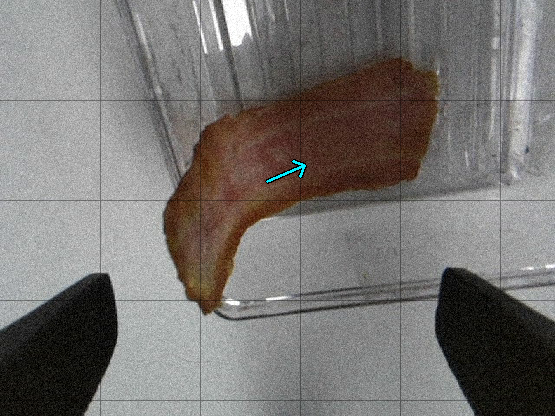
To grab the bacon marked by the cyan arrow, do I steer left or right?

Right, judging by the image.

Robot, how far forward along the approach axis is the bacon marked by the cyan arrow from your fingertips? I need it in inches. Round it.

Looks like 2 inches.

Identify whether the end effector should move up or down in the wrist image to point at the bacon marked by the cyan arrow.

Up, in the image.

